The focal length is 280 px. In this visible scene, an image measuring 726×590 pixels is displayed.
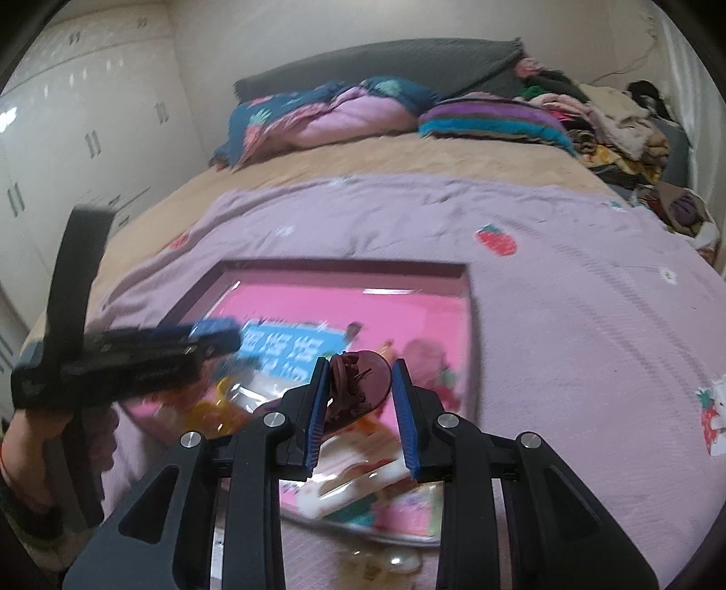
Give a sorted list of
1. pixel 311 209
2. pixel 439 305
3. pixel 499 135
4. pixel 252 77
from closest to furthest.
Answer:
1. pixel 439 305
2. pixel 311 209
3. pixel 499 135
4. pixel 252 77

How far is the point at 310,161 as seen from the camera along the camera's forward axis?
35.06 inches

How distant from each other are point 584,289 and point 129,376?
1.231 ft

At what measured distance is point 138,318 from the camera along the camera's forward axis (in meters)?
0.329

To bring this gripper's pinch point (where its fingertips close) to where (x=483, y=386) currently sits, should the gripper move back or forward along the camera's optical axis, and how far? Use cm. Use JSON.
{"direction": "forward", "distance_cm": 5.4}

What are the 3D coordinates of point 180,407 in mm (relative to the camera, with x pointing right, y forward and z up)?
(-162, 198, -98)

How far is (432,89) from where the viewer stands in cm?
138.8

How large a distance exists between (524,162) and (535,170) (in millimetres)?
80

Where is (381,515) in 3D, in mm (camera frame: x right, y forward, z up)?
(12, 129, -130)

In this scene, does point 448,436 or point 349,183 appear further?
point 349,183

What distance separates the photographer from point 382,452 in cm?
13.9

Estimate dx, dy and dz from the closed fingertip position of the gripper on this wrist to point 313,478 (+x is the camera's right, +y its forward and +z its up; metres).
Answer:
(-0.028, 0.003, -0.065)

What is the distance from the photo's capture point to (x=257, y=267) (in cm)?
32.6

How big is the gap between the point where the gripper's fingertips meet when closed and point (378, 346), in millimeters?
105

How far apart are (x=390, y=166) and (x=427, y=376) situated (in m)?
0.612

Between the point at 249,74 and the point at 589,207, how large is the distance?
2574 mm

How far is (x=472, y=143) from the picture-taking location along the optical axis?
0.793 m

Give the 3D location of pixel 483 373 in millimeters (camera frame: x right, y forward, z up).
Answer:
(93, 191, -57)

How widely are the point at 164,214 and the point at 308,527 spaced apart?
113.4 centimetres

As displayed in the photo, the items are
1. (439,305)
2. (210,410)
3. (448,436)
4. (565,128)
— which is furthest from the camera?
(565,128)

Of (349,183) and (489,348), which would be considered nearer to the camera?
(489,348)

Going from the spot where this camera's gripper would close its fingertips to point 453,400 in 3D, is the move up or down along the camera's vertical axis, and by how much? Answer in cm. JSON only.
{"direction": "down", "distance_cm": 3.6}

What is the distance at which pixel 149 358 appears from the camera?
0.359 feet

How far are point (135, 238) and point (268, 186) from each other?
540 mm

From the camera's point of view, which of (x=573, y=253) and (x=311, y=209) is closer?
(x=573, y=253)

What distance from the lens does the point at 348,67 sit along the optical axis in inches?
56.71

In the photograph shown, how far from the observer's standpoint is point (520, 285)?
0.251 meters
